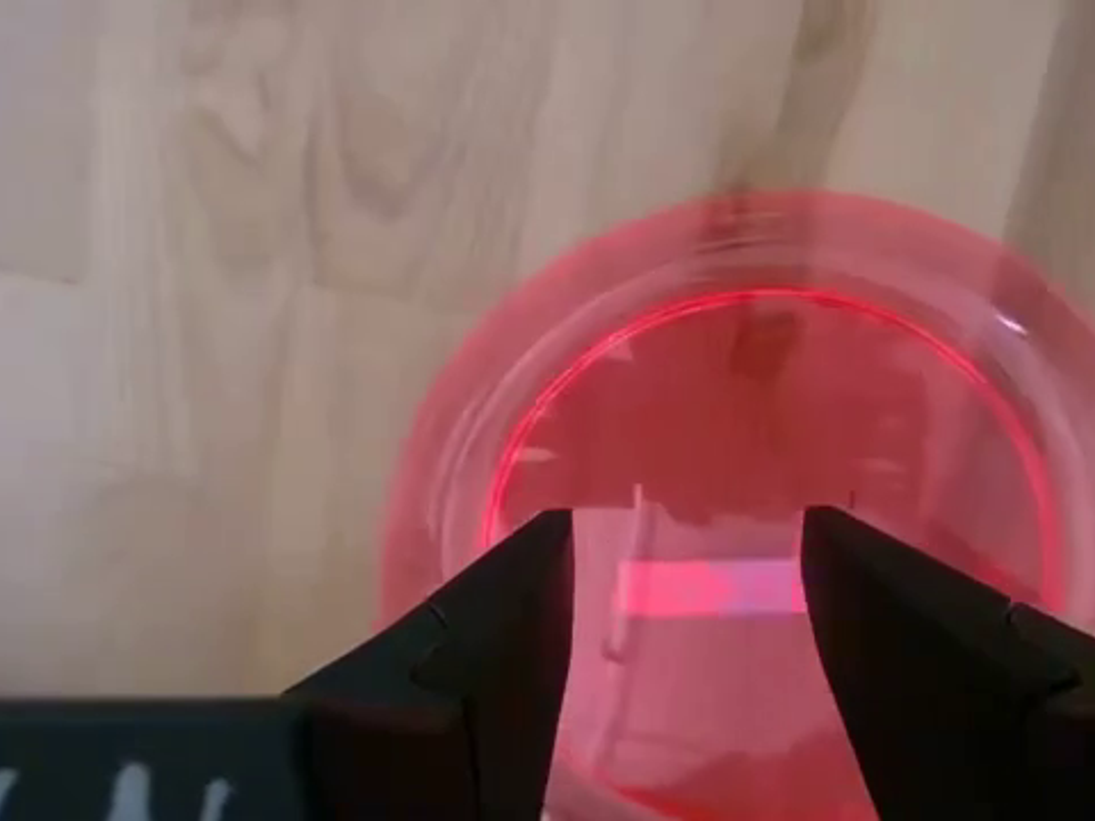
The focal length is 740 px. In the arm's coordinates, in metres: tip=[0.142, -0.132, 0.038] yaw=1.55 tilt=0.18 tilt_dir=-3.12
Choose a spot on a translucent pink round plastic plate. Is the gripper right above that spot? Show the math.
Translucent pink round plastic plate: at (795, 457)
Where the gripper would land: (665, 470)
Offset right in the picture ≈ 0.028 m
Offset up in the picture ≈ 0.004 m
Picture right, in the arm's axes = (cos(yaw), sin(yaw)) = (cos(1.55), sin(1.55)) = (0.021, 1.000)
Picture up, in the arm's axes = (-sin(yaw), cos(yaw)) = (-1.000, 0.021)
Move = offset right × picture right + offset up × picture up = 0.028 × (0.021, 1.000) + 0.004 × (-1.000, 0.021) = (-0.003, 0.028) m
New position = tip + move = (0.142, -0.132) + (-0.003, 0.028) = (0.139, -0.104) m
Distance to move = √((-0.003)² + 0.028²) = 0.028 m
Lined up (within 0.02 m)? 0.028 ≥ 0.02, so no
